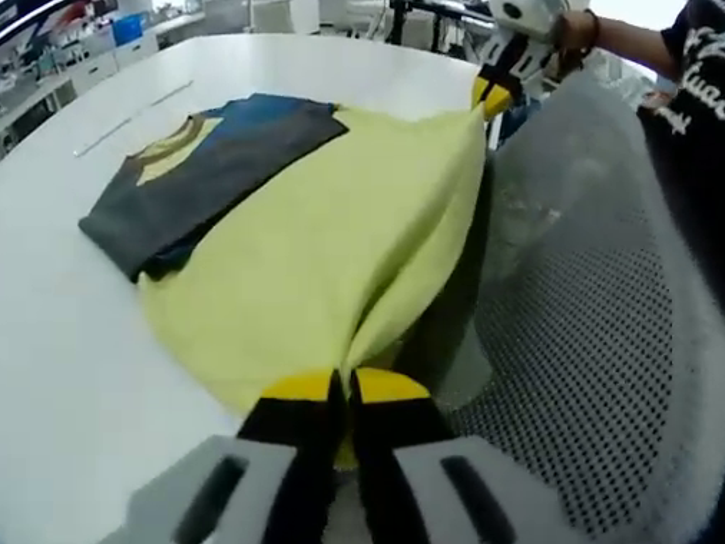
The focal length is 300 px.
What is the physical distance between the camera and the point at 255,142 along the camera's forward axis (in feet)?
1.014

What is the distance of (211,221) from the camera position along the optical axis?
0.769 feet

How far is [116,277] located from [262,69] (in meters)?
0.513

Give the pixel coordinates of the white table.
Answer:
[27,364]

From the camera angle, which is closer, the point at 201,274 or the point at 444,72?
the point at 201,274

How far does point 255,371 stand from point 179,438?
0.236 feet

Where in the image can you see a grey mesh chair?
[586, 335]

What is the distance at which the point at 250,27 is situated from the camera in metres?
1.830

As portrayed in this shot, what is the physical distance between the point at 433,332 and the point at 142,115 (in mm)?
588

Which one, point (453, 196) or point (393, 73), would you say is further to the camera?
point (393, 73)

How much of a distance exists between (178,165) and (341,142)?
0.194 meters

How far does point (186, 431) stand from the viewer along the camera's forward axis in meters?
0.147

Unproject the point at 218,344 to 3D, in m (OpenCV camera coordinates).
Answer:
(-0.093, 0.049, 0.178)

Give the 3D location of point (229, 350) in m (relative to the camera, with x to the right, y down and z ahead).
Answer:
(-0.083, 0.051, 0.176)

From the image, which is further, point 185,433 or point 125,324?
point 125,324

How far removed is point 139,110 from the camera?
0.402 meters

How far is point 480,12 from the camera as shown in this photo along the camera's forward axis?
1.810 feet

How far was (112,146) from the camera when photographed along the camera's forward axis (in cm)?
33.2

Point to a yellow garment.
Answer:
[328, 248]

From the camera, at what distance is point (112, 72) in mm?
1266
